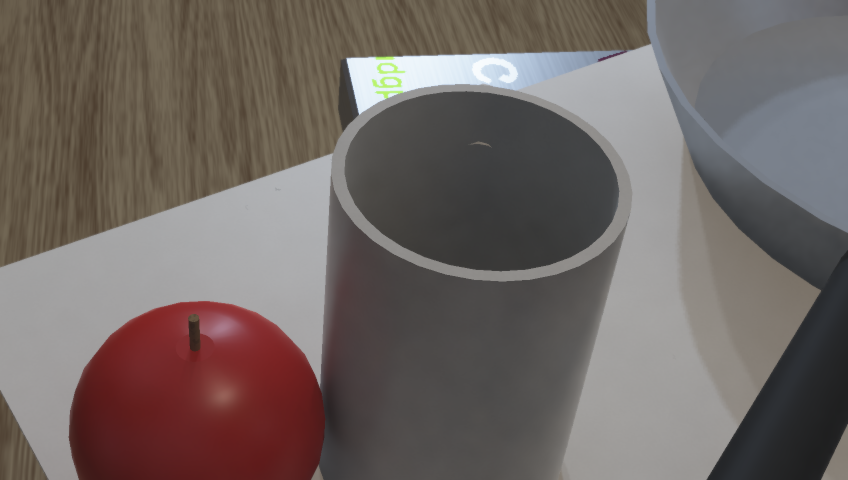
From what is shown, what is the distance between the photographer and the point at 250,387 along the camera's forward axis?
0.966ft

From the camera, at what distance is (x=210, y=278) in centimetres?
39.6

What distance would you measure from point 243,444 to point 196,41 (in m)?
1.564

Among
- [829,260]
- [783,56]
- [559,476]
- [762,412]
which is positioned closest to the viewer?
[762,412]

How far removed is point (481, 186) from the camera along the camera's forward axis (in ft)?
1.080

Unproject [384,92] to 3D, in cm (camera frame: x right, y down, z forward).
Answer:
(-1.5, -5.6, 47.8)

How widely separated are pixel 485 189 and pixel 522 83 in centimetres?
16.9

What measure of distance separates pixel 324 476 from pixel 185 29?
1547mm

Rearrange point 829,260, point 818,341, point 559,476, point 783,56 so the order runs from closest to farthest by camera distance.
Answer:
1. point 818,341
2. point 559,476
3. point 829,260
4. point 783,56

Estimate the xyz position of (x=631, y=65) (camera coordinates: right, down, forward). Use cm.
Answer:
(8.3, -7.0, 50.2)

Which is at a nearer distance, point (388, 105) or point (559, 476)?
point (388, 105)

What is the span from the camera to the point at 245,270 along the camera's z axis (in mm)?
400

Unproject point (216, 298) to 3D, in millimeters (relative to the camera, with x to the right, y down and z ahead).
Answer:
(-64, 18, 390)

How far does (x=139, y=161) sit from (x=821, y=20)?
3.882 ft

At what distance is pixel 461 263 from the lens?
1.144 ft

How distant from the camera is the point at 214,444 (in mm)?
287

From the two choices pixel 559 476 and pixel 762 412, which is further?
pixel 559 476

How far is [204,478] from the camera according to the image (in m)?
0.288

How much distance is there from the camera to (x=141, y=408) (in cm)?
28.9

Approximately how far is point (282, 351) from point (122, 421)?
0.137 feet

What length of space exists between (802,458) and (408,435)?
0.090 meters

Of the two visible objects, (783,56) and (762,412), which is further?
(783,56)

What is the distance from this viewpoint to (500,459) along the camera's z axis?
1.002ft
